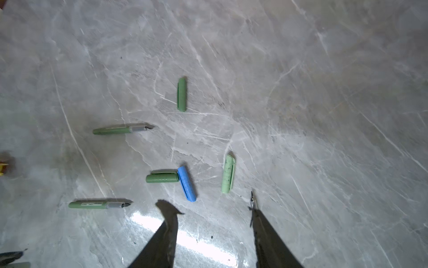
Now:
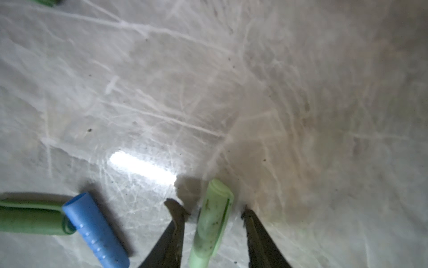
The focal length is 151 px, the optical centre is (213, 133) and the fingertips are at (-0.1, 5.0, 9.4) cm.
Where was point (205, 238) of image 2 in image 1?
[226, 175]
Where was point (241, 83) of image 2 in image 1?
[232, 123]
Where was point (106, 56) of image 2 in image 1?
[195, 121]
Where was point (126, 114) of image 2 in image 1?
[199, 136]
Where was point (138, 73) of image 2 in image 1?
[203, 124]
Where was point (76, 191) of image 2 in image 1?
[179, 166]
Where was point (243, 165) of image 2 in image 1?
[236, 149]
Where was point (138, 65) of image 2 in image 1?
[203, 122]
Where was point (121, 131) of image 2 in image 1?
[197, 142]
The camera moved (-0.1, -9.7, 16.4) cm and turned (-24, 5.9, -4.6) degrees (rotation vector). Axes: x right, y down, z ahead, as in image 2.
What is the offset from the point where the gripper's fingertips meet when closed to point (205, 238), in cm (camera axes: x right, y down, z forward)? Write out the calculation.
Match in image 1: (226, 175)
Lens distortion: small
Corrected for the turn = (226, 175) rotated by (24, -5.9, 4.6) degrees = (209, 111)
Parallax in y = 111 - 238 = -127 px
Pixels from centre = 111 - 133 = -22 px
Depth = (focal length × move down - pixels from centre × move ahead) / parallax = (151 × (-9.7) - (-22) × 16.4) / (-127) = (-1464.7 - (-360.8)) / (-127) = -1103.9 / (-127) = 8.7 cm
Right of the camera ≈ -0.5 cm
Down from the camera ≈ 5.7 cm
From the fingertips = (right, down, depth) - fingertips = (-0.5, 5.7, 8.7) - (-0.1, 5.0, 9.4) = (-0.4, 0.7, -0.7) cm
Between the fingers? yes
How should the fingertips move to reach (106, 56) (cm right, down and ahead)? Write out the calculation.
Match in image 1: (195, 121)
Lens distortion: small
Corrected for the turn = (195, 121) rotated by (24, -5.9, 4.6) degrees = (179, 47)
Parallax in x = 179 - 106 = 73 px
Pixels from centre = 179 - 213 = -34 px
Depth = (focal length × move right - pixels from centre × move ahead) / parallax = (151 × (-0.1) - (-34) × 16.4) / 73 = (-15.1 - (-557.6)) / 73 = 542.5 / 73 = 7.4 cm
Right of the camera ≈ -5.3 cm
Down from the camera ≈ -3.5 cm
From the fingertips = (right, down, depth) - fingertips = (-5.3, -3.5, 7.4) - (-0.1, 5.0, 9.4) = (-5.2, -8.5, -2.0) cm
Between the fingers? no
